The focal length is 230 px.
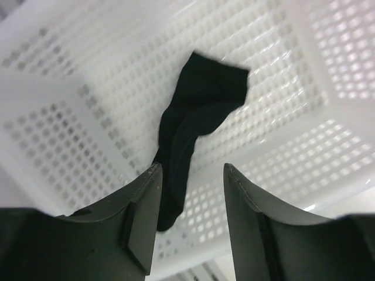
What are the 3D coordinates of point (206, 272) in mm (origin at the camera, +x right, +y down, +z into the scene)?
(28, 224, 387)

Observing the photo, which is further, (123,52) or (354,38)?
(123,52)

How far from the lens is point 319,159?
238 mm

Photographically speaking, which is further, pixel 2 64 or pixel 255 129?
pixel 255 129

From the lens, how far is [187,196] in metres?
0.31

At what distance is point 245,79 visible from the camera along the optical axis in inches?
10.34

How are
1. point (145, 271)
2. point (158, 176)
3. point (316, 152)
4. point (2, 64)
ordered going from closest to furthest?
point (145, 271)
point (158, 176)
point (2, 64)
point (316, 152)

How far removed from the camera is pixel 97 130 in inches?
11.58

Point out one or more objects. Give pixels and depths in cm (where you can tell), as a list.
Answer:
- limp black sock [196,111]: 25.7 cm
- mesh basket [328,70]

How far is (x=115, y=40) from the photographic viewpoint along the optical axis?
10.13 inches

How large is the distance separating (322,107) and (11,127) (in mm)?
338

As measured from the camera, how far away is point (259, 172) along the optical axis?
271 mm

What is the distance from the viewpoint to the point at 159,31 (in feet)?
0.84

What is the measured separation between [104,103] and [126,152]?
6.9 centimetres

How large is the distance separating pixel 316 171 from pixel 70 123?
282 mm

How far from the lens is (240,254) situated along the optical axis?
97mm

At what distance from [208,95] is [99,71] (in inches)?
5.23

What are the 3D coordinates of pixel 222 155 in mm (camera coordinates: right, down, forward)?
(43, 19, 304)
